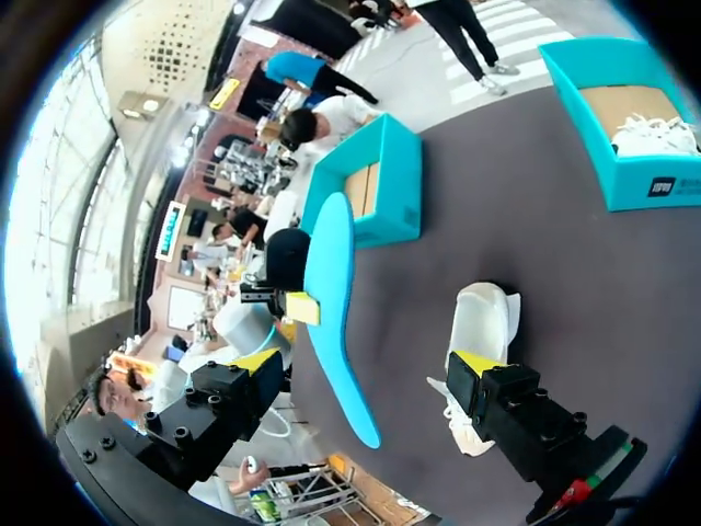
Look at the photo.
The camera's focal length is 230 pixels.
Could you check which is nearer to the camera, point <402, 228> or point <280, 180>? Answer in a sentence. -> It looks like point <402, 228> is nearer.
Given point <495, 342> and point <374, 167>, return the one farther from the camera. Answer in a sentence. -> Point <374, 167> lies farther out.
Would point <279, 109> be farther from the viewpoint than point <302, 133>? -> Yes.
